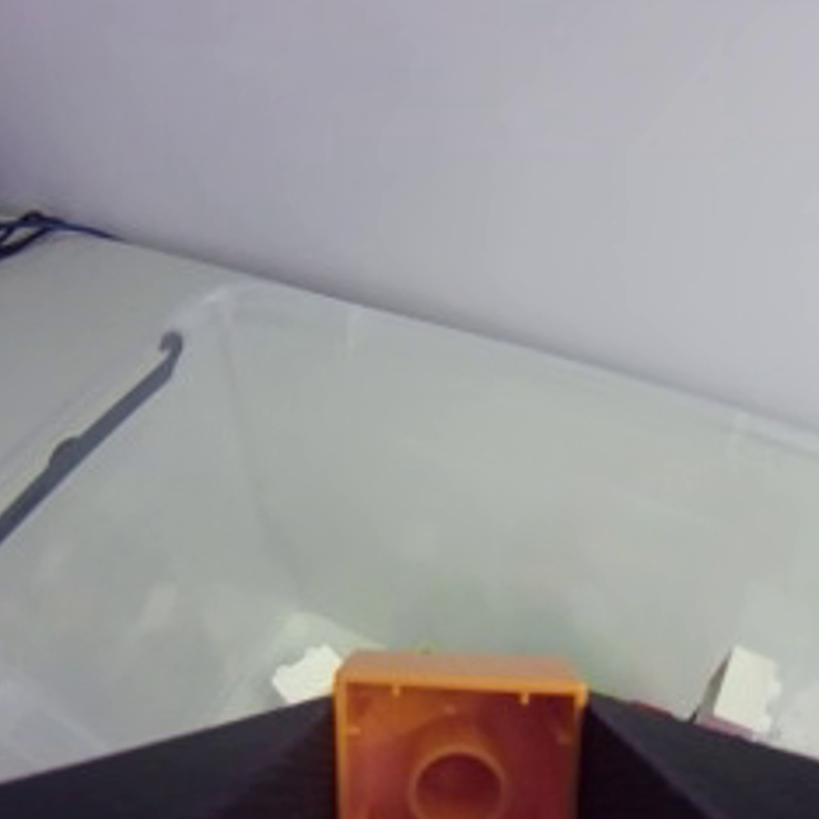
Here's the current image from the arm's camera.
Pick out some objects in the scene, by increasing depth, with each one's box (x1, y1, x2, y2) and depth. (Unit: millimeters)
white block: [704, 648, 780, 738], 275 mm
white block: [273, 644, 343, 704], 341 mm

